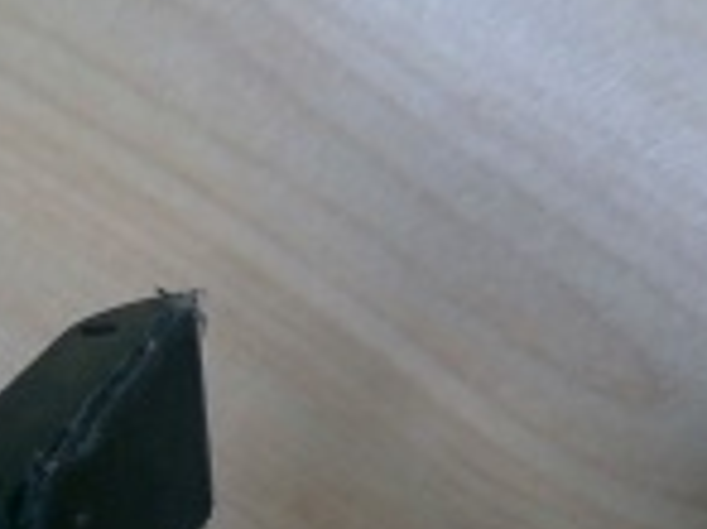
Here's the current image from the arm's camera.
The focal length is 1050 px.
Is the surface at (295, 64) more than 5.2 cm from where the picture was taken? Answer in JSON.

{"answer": true}

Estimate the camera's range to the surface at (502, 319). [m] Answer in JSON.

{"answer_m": 0.121}

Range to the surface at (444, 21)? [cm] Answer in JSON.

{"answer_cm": 13.0}

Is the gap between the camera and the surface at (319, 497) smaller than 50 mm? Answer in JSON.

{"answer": false}

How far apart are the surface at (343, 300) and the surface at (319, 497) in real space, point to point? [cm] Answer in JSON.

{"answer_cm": 2.3}

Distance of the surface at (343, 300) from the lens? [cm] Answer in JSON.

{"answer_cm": 12.3}

